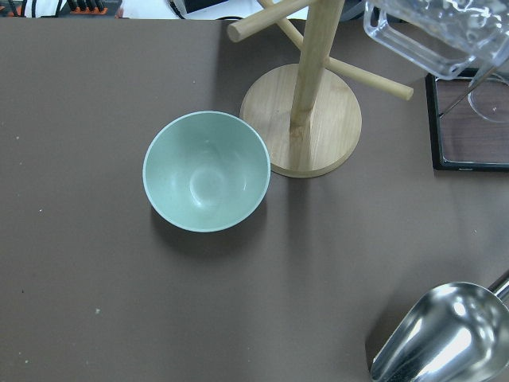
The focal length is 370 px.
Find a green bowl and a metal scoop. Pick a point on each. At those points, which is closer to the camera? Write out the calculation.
Green bowl: at (207, 162), depth ≈ 43.9 cm
Metal scoop: at (451, 338), depth ≈ 37.4 cm
Compare the depths: 37.4 < 43.9
Answer: metal scoop
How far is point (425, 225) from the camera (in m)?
0.430
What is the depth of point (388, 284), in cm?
41.3
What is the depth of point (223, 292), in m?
0.411
